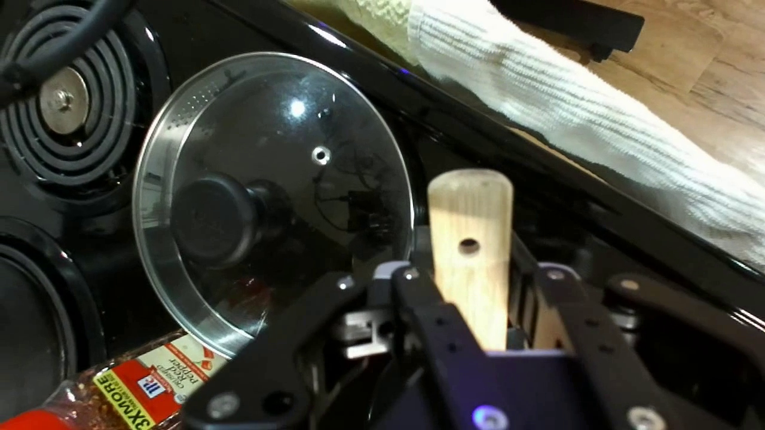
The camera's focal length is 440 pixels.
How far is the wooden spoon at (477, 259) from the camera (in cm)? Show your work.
True span ~ 2.6 cm
Opposite edges: (433, 258), (509, 261)
Span in the image = sqrt((509 - 433)**2 + (261 - 258)**2) = 76 px
Distance = focal length * true span / span in the image = 440 * 2.6 / 76 = 15.1 cm
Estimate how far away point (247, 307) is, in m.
0.315
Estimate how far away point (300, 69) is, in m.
0.271
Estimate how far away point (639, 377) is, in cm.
7.7
